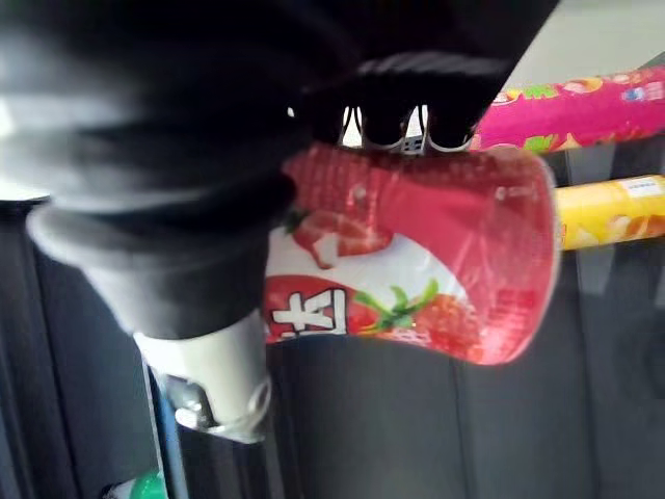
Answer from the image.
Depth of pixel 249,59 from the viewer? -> That's 4.5 cm.
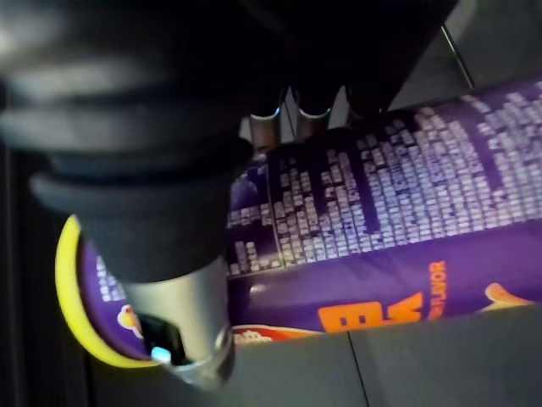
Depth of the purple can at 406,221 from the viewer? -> That's 7.9 cm.
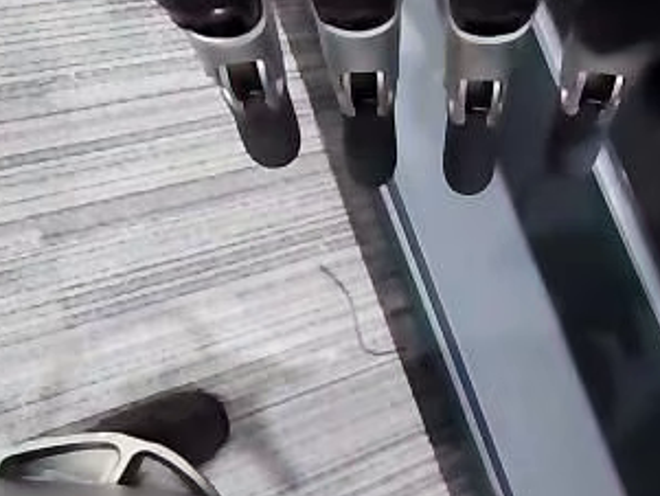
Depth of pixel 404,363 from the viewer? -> That's 63.5 cm.
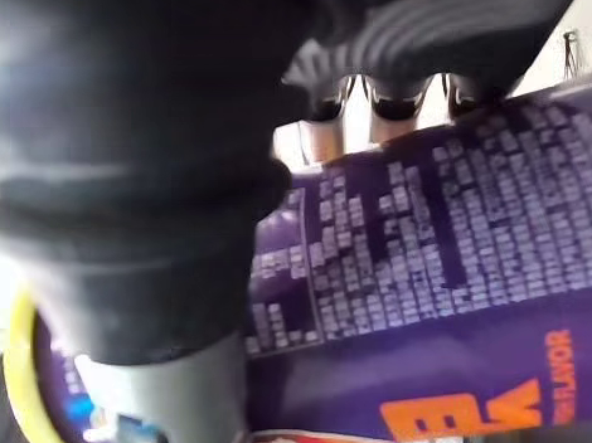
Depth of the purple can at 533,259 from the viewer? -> That's 7.3 cm.
